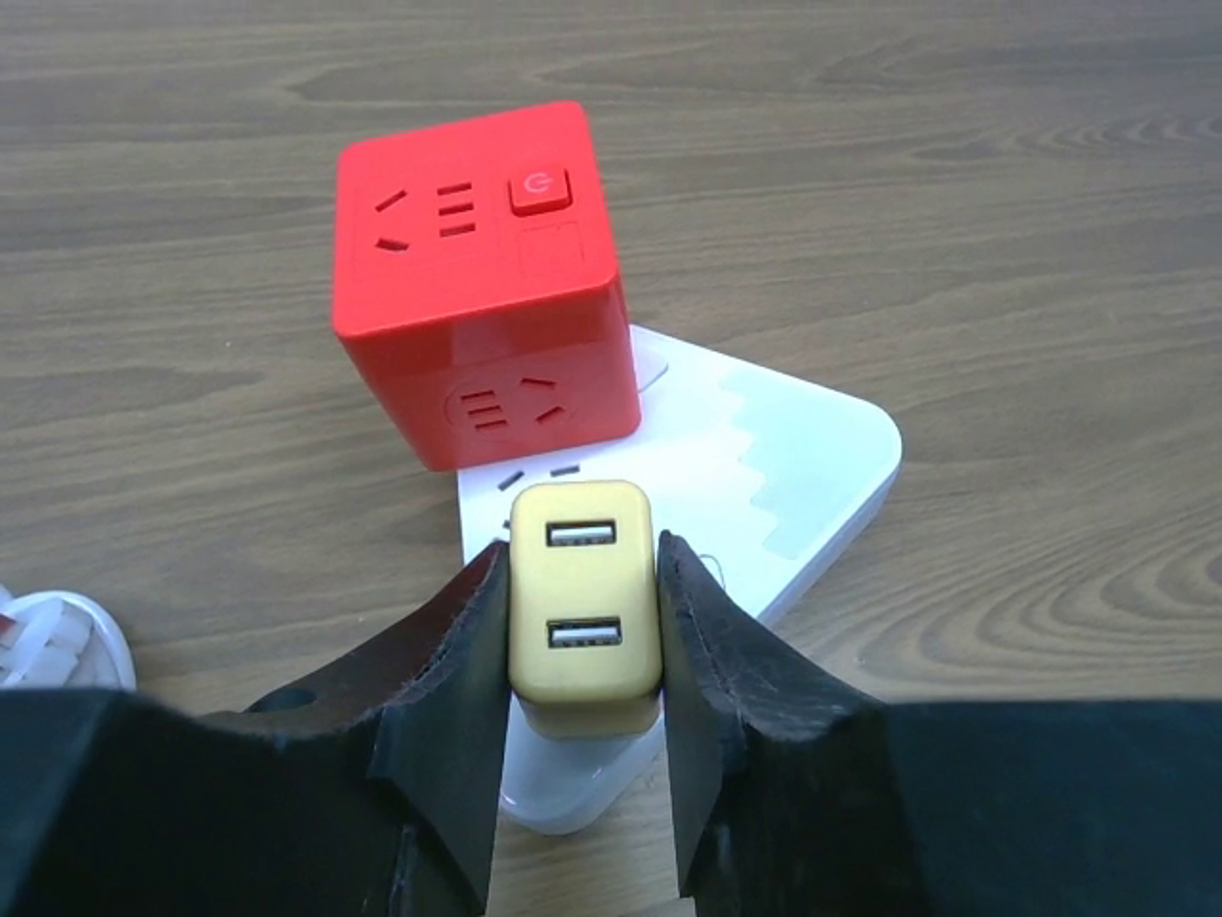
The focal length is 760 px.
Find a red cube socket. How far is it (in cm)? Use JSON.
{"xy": [482, 314], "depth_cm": 13.8}
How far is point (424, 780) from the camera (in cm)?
6.5
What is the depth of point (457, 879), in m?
0.080
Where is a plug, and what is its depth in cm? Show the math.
Pixel: (583, 577)
Edge pixels: (586, 482), (586, 736)
Apparent size = 736 - 482 = 254 px
True size ≈ 4.3 cm
Distance from the camera = focal length * true size / apparent size = 760 * 4.3 / 254 = 12.9 cm
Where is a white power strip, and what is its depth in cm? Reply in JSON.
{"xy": [766, 467], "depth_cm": 18.0}
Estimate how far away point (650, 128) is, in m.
0.299
